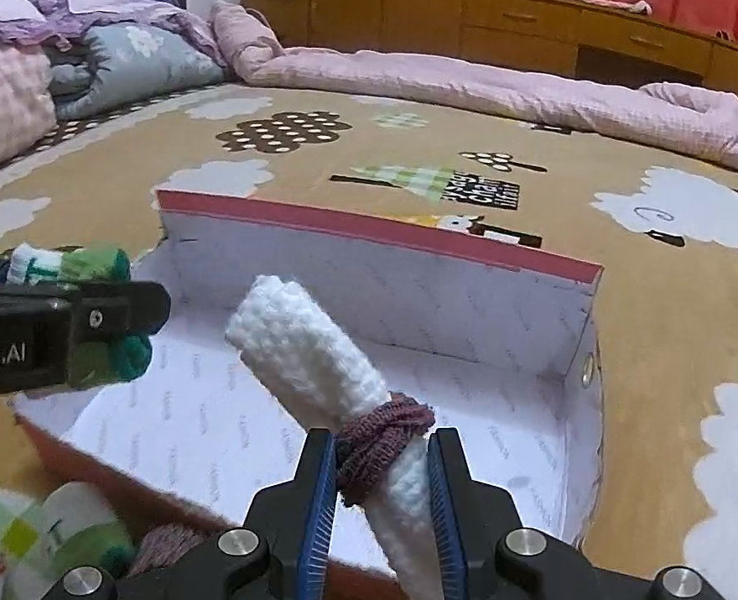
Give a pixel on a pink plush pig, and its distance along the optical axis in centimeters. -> I don't see a pink plush pig.
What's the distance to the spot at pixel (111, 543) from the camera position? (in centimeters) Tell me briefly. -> 16.9cm, roughly.
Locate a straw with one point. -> I can't answer that: there isn't a straw in the photo.
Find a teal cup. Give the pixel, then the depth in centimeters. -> I don't see any teal cup in this image.
